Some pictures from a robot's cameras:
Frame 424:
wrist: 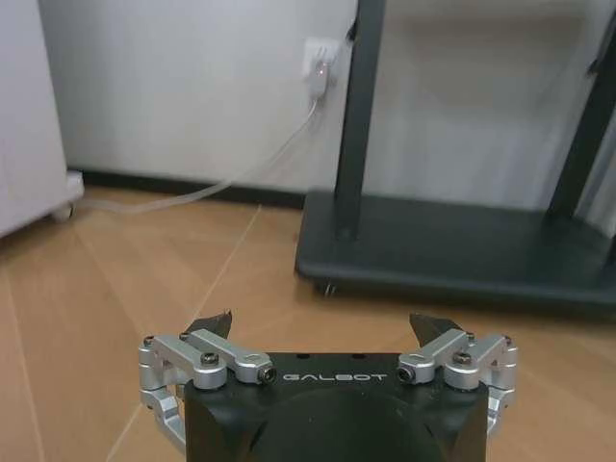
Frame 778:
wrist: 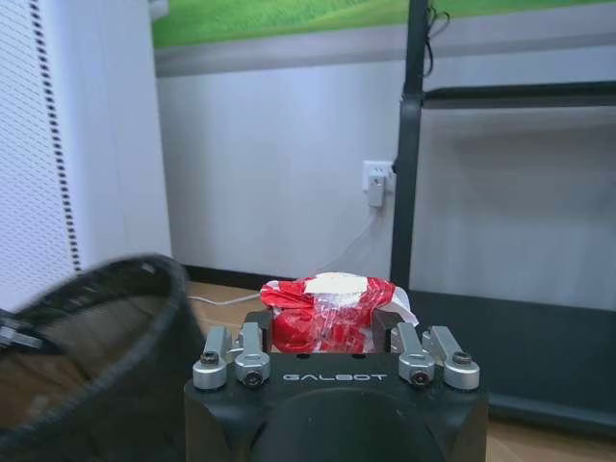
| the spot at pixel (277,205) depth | 115 centimeters |
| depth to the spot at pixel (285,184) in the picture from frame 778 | 112 centimeters |
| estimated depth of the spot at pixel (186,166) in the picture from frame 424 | 102 centimeters |
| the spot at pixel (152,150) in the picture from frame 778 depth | 92 centimeters |
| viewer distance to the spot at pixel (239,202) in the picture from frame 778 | 119 centimeters |
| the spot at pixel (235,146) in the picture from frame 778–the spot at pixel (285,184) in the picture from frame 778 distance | 20 centimeters |
